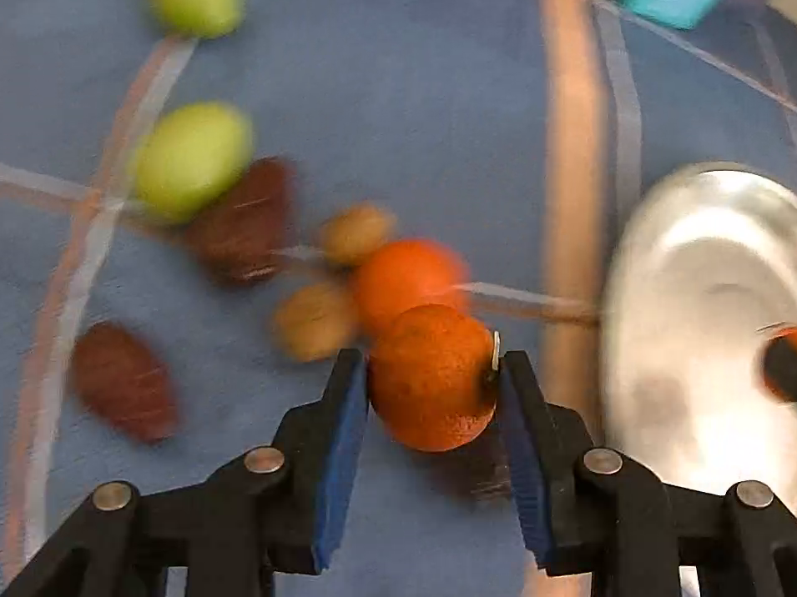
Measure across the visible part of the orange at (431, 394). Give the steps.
Actual size ≈ 3.7 cm
Edge pixels: (431, 304), (431, 451)
Size in the image = 451 - 304 = 147 px
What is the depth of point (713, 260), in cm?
25.6
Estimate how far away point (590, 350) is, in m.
0.215
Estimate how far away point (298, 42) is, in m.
0.238
